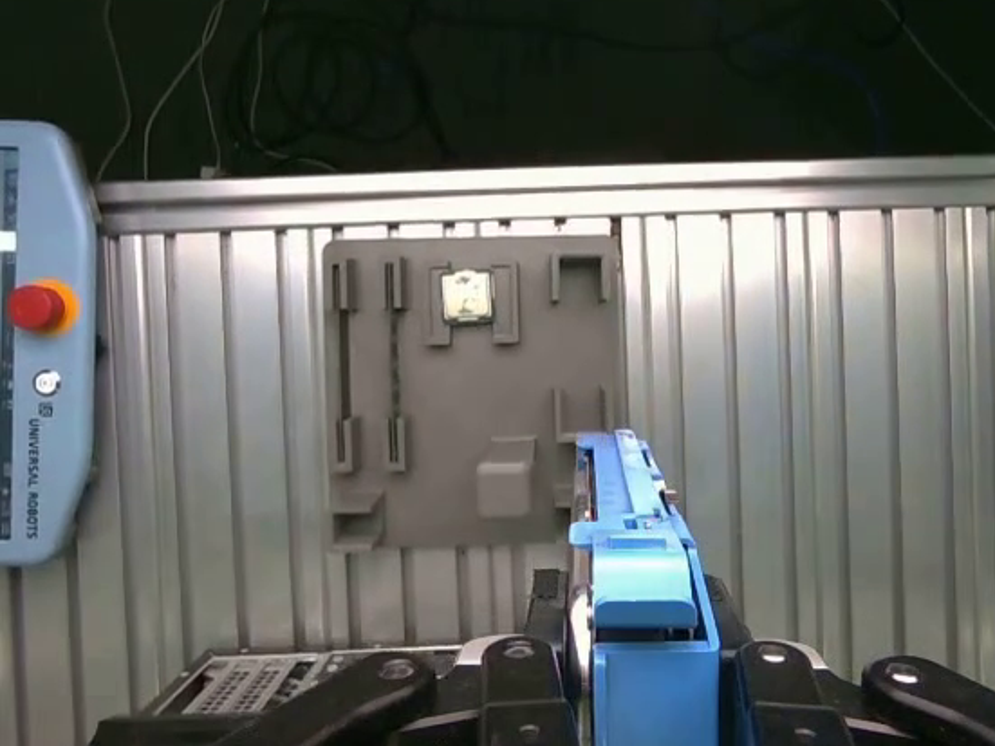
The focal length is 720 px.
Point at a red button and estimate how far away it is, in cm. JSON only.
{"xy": [33, 306], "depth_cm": 44.9}
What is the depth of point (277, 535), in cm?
51.2
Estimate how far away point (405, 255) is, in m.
0.502
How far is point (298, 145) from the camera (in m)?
1.332
